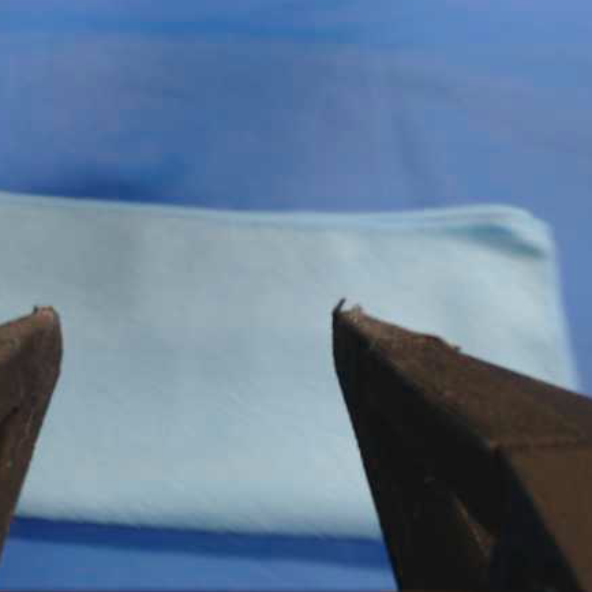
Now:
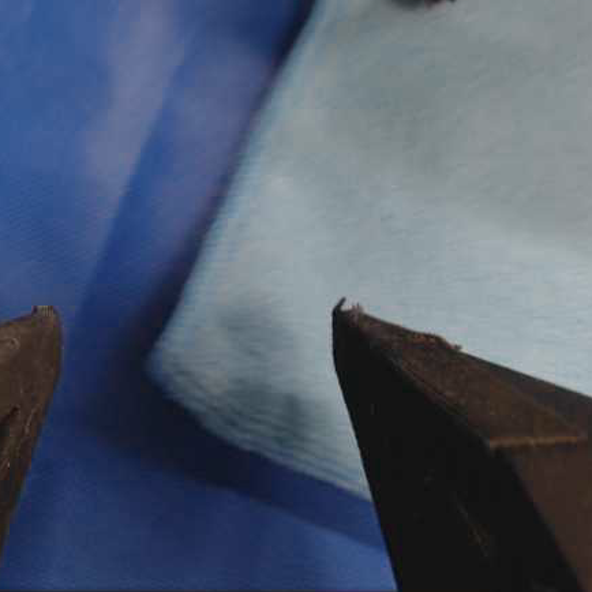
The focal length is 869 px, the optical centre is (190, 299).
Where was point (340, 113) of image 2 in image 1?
out of view
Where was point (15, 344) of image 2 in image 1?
on the gripper
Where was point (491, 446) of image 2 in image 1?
on the gripper
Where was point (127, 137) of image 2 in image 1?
out of view
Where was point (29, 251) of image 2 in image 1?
out of view
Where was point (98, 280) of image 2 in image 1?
out of view
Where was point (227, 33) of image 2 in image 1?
out of view
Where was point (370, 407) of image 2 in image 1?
on the gripper
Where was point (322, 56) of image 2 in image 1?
out of view
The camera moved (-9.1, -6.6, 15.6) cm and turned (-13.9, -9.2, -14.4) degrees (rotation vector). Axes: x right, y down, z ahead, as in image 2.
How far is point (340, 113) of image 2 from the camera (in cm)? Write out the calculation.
Same point in image 1: out of view, so can't triangulate
Depth by eye ≈ 19.8 cm
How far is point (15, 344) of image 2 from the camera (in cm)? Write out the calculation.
Same point in image 1: it moves with the camera, so can't triangulate
Depth by eye ≈ 12.6 cm
